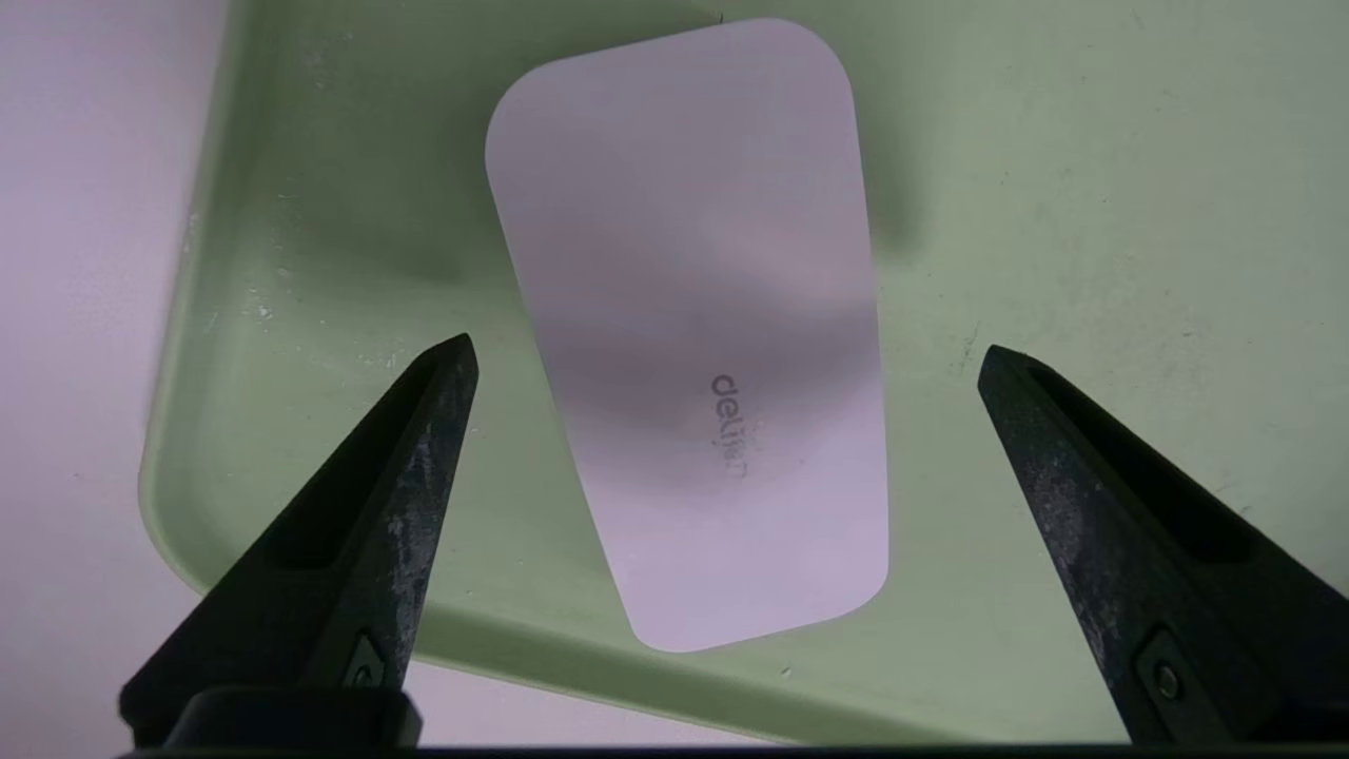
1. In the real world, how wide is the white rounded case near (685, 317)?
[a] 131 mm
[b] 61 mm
[b] 61 mm
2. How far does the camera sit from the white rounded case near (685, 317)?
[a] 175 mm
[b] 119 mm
[b] 119 mm
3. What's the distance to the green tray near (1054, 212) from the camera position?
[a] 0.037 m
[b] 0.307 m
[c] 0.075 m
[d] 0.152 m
[d] 0.152 m
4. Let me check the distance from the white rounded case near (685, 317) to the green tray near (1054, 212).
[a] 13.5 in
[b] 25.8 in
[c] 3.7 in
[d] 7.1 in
[c] 3.7 in
